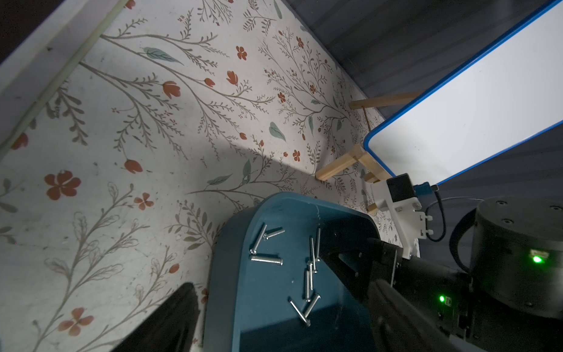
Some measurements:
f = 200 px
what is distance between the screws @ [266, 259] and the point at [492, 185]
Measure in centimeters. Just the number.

74.2

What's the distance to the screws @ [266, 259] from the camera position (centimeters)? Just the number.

21.7

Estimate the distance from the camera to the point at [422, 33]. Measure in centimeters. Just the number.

40.4

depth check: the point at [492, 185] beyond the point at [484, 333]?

yep

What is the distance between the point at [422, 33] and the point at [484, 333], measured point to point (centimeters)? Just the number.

46.7

